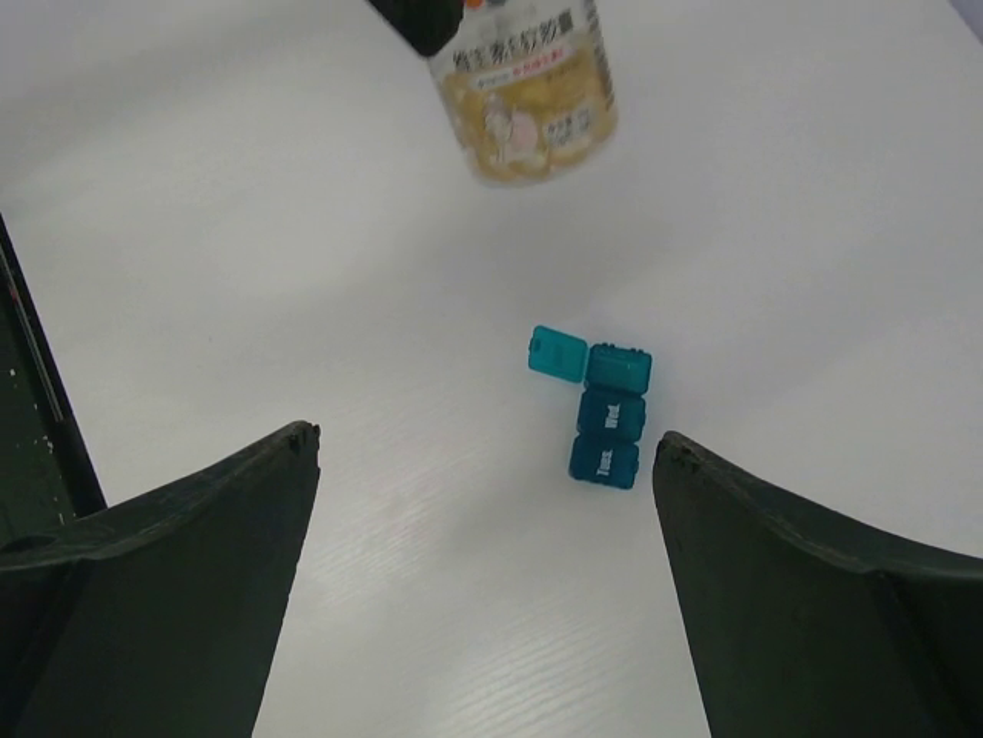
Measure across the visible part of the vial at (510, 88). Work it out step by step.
True size: about 4.9 cm
Edge pixels: (442, 103), (609, 68)
Apparent size = sqrt((609 - 442)^2 + (103 - 68)^2) = 171 px
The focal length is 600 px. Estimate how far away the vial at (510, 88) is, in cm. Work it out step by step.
Distance = focal length * true size / apparent size = 600 * 4.9 / 171 = 17.2 cm
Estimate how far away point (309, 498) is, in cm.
14.5
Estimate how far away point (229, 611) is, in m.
0.10
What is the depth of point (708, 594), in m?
0.11
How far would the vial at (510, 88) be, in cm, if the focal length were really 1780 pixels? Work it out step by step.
Distance = focal length * true size / apparent size = 1780 * 4.9 / 171 = 51.0 cm
